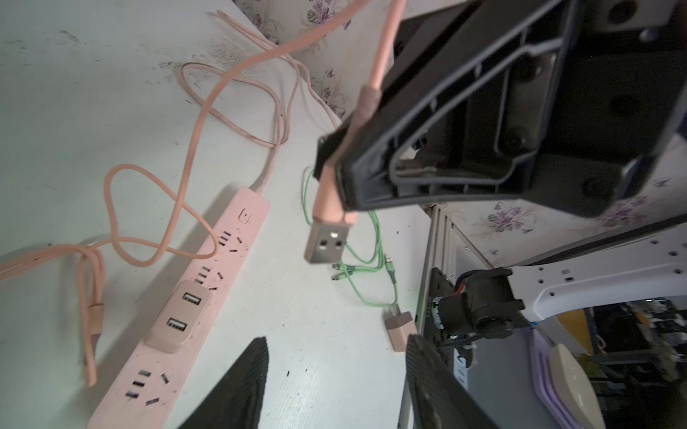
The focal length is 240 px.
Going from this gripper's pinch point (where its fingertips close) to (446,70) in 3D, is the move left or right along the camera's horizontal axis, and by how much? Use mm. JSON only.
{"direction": "right", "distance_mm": 31}

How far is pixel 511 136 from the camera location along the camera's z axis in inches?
3.55

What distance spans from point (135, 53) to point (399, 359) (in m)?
0.560

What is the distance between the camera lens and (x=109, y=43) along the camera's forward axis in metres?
0.315

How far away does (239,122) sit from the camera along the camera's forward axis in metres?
0.387

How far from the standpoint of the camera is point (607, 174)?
0.274 feet

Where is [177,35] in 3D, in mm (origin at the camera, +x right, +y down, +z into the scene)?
(-265, -269, 394)

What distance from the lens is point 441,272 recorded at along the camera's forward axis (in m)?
0.528

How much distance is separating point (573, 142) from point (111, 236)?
335 millimetres

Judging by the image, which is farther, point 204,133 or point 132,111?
point 204,133

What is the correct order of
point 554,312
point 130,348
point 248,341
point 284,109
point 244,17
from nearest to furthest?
point 130,348, point 248,341, point 554,312, point 284,109, point 244,17

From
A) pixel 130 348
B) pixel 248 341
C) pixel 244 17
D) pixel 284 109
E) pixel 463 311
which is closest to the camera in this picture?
pixel 130 348

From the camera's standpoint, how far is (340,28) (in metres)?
0.560

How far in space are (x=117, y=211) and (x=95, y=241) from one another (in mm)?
33

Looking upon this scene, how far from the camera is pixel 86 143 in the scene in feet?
0.816

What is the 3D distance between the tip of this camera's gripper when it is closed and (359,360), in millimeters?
270

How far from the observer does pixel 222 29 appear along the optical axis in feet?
1.546

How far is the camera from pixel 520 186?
10.0cm

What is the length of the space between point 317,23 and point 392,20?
2.030 feet

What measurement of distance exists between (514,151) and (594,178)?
0.028m

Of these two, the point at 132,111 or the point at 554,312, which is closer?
the point at 132,111

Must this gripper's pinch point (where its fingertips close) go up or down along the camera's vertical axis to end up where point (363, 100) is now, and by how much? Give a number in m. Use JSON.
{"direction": "up", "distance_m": 0.080}

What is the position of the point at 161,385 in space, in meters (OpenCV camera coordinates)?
(-0.135, 0.124, 0.183)

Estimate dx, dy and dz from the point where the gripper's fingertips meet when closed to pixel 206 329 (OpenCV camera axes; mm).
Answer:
(-120, 49, 122)

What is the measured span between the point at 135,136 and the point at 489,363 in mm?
698

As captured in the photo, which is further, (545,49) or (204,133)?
(204,133)

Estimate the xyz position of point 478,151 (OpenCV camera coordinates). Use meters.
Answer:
(0.055, -0.022, 0.095)
